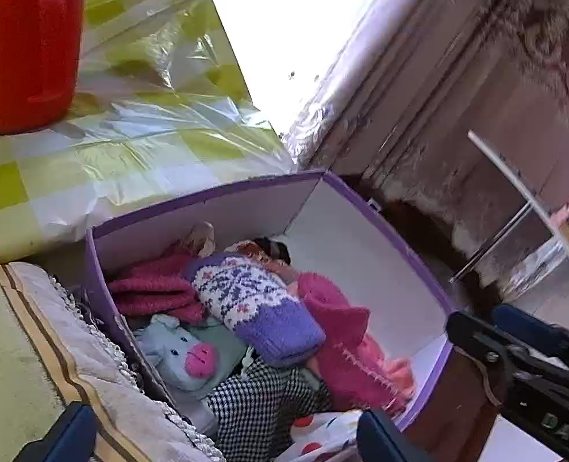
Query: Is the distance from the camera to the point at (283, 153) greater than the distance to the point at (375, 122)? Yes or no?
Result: No.
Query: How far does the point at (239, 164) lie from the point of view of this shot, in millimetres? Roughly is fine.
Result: 365 millimetres.
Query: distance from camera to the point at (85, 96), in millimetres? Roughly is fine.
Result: 347 millimetres.
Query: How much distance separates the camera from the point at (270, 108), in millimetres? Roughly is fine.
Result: 1377 millimetres.
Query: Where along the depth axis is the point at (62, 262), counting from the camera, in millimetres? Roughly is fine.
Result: 219 millimetres.
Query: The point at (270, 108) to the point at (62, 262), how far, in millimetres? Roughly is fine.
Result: 1272 millimetres.
